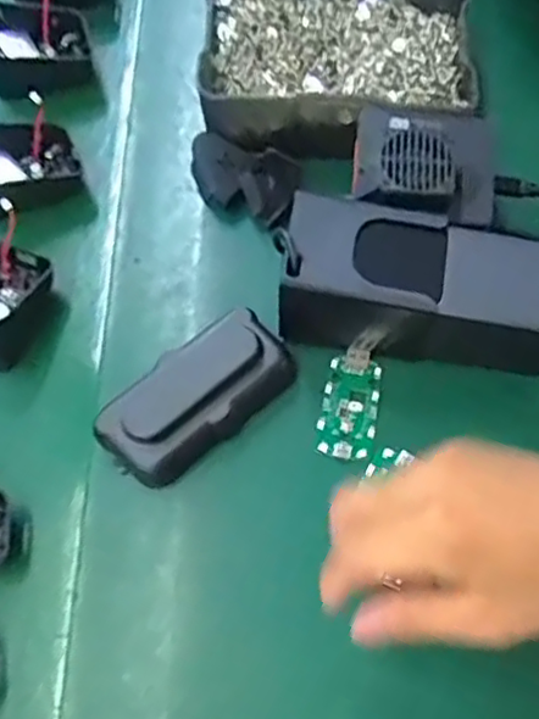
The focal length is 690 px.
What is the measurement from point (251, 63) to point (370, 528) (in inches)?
12.73

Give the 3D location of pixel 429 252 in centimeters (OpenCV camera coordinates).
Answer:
(8.4, -5.3, 37.2)

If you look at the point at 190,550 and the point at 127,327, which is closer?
the point at 190,550

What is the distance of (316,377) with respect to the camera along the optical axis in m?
0.398

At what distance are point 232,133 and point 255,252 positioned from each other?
0.066m

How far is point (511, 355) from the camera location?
14.87 inches

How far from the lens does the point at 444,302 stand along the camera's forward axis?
358mm

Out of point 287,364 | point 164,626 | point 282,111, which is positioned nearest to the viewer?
point 164,626

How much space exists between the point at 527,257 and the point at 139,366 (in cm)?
23.9

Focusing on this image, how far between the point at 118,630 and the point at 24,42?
375mm

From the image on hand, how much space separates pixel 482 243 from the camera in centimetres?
37.6

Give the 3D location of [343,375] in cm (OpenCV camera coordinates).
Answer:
(4.2, 1.0, 39.6)

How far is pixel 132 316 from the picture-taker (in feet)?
1.484

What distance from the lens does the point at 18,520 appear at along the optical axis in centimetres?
38.0

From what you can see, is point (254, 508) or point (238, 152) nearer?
point (254, 508)

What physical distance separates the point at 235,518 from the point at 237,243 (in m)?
0.174

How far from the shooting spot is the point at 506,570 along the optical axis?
23.5 cm

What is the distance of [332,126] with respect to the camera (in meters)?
0.446

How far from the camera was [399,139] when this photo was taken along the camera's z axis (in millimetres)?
400

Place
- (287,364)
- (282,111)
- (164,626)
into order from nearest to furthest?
(164,626) → (287,364) → (282,111)

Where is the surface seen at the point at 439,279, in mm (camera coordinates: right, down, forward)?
(88, -40, 364)

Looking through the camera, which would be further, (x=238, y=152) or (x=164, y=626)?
(x=238, y=152)

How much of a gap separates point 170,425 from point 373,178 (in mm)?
171
